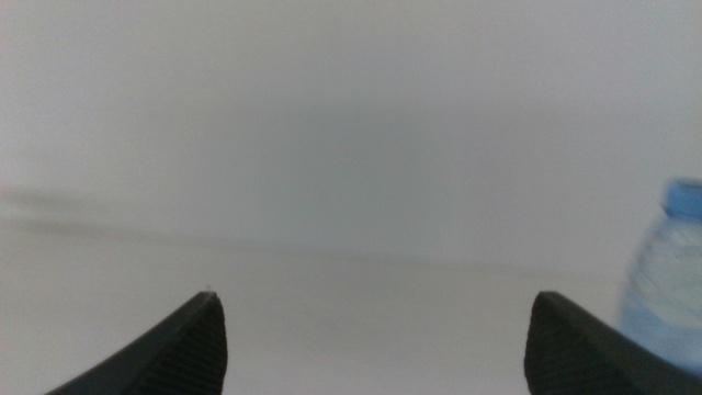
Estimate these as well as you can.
(1) How far should I advance the hand so its fingertips are level with the blue cap, in cm?
Solution: That'd be 19.3cm.
(2) How far should I advance the hand so its fingertips are level with the bottle, in cm?
Solution: That'd be 17.6cm.
(3) Does the end effector need a leftward or rightward shift to align with the bottle?
Solution: Right for the bottle.
(4) How much left-right adjustment before the fingers are lined up with the blue cap, in cm?
Solution: Probably 20.0cm right.
